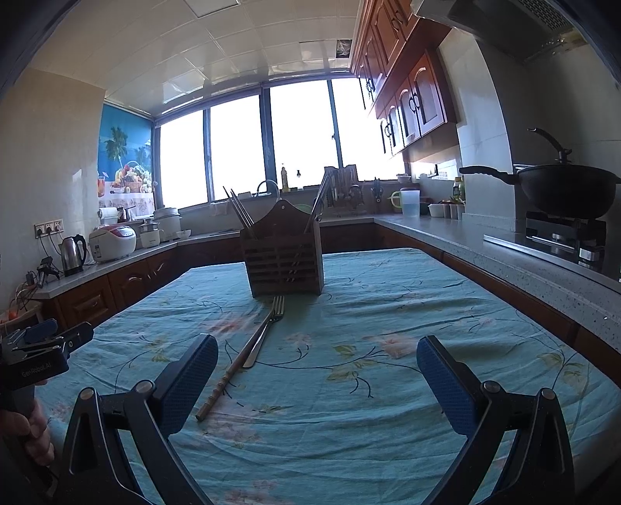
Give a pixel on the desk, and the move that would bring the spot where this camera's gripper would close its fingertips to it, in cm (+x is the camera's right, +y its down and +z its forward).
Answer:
(388, 388), offset (6.5, 7.5, 6.2)

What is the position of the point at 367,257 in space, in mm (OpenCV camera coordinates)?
(148, -25, 673)

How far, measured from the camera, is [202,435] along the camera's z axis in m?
0.146

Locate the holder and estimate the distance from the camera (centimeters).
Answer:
[284, 256], 44.4 centimeters

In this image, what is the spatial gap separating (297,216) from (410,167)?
2016mm

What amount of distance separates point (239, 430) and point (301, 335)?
6.49 inches

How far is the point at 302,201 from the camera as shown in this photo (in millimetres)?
1986

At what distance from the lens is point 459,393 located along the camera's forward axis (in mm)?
63

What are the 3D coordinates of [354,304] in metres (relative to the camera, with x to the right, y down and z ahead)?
(0.064, 0.062, 0.381)

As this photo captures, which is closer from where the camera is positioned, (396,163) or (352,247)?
(352,247)

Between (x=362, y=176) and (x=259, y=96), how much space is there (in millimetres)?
1345

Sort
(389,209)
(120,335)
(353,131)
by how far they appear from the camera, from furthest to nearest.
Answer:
(353,131) > (389,209) > (120,335)

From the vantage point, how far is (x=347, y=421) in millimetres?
161

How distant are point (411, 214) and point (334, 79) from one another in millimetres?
1697

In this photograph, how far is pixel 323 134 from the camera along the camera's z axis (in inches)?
79.67

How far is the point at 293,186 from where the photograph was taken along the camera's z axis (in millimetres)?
2066

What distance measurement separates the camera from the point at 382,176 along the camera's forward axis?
6.796 ft

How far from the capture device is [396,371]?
0.210 m

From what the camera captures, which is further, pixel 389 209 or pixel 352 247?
pixel 389 209
